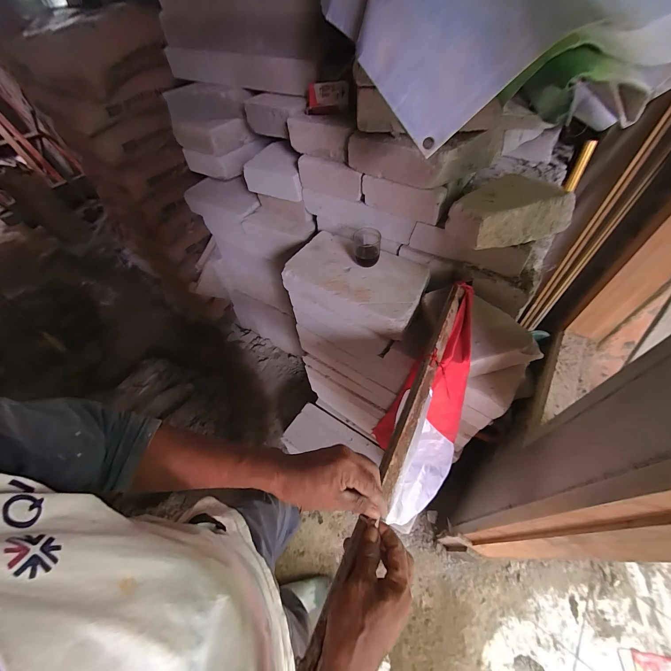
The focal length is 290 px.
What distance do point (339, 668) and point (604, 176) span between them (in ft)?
3.478

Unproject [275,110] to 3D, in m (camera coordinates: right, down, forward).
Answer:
(-0.153, -0.576, 0.739)

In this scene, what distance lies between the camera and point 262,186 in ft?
2.774

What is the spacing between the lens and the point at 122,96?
1.116 metres

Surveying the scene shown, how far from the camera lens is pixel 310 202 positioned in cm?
80.4

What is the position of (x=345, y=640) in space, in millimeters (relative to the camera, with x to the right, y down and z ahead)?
(9, 283, 267)

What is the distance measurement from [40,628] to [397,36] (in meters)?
0.650

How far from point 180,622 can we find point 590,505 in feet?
1.720

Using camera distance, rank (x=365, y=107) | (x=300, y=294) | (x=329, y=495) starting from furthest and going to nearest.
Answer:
(x=300, y=294)
(x=365, y=107)
(x=329, y=495)

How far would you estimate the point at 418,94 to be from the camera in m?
0.395

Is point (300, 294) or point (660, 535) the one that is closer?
point (660, 535)

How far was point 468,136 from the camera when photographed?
55.4cm

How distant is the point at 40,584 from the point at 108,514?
0.331 feet

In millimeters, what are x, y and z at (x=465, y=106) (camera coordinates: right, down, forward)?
(167, -293, 370)

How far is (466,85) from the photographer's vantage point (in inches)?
14.32

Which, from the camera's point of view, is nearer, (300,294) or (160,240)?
(300,294)

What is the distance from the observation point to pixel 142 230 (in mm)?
1468

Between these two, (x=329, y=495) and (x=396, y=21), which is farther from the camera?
(x=396, y=21)

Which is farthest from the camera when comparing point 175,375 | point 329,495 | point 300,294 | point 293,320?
point 175,375

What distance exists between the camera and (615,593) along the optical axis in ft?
3.352

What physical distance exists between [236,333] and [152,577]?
1609 millimetres

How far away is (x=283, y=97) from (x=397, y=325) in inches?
27.83

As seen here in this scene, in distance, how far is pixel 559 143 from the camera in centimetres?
78.1
